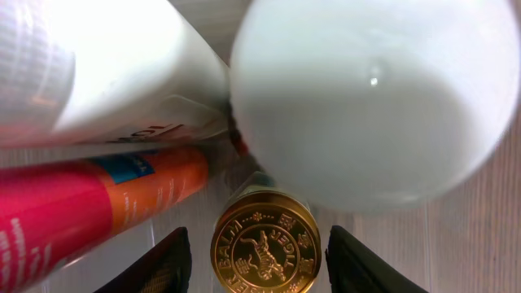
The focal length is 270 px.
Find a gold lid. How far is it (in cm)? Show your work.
Position in the image: (266, 251)
Edges: (212, 241), (319, 241)
Span in pixels = 319 − 212 = 107 px
Actual span ≈ 3.7 cm
Depth = focal length × actual span / span in pixels = 270 × 3.7 / 107 = 9.3 cm
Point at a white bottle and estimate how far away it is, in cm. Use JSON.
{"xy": [115, 73], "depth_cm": 4.9}
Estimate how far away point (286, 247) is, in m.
0.089
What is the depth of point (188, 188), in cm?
12.5
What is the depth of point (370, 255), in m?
0.070
